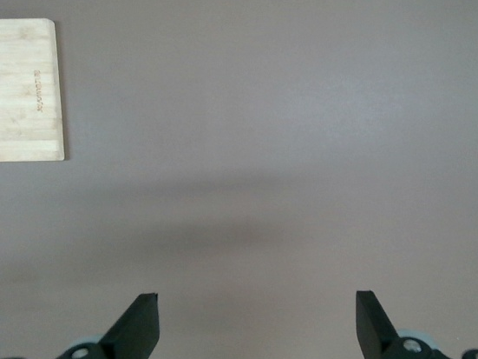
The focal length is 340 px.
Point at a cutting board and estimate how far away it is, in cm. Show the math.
Location: (31, 131)
Edge pixels: (32, 19), (32, 160)
Apparent span = 160 - 19 = 141 px
Real span ≈ 23.4 cm
Depth = focal length · real span / apparent span = 340 · 23.4 / 141 = 56.4 cm
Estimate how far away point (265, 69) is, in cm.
56.2
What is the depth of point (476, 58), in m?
0.550
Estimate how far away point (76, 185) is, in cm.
59.1
